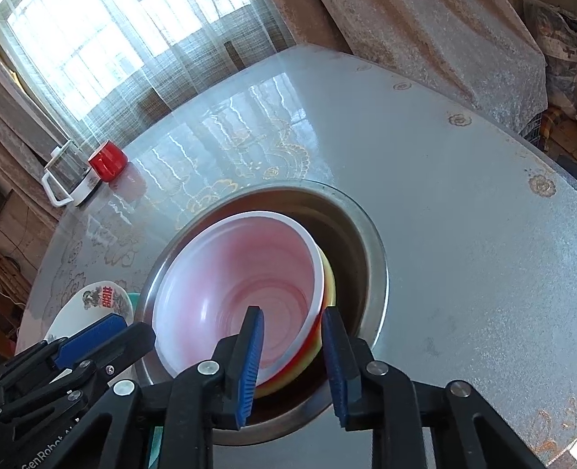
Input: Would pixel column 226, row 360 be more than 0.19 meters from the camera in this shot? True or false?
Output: False
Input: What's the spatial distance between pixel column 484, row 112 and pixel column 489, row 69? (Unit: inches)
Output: 7.0 inches
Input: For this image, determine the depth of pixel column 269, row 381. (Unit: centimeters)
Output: 11.6 centimeters
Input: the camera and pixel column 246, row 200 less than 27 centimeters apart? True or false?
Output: True
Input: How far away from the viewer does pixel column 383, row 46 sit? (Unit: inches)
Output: 26.9 inches
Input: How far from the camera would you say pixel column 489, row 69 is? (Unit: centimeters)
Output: 70.3 centimeters
